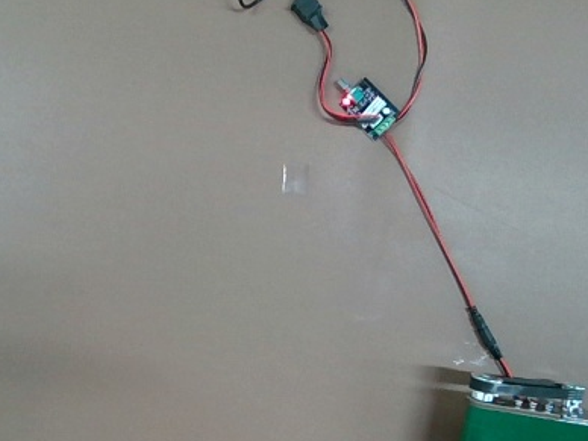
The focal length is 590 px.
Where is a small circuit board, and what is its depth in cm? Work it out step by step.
Pixel: (364, 99)
Opposite edges: (342, 81), (389, 128)
Apparent size = √((389 − 342)² + (128 − 81)²) = 66 px
Real size ≈ 6.3 cm
Distance from the camera = focal length × real size / apparent size = 590 × 6.3 / 66 = 56.3 cm
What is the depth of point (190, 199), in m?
0.566
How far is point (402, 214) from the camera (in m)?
0.572
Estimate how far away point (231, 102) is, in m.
0.556
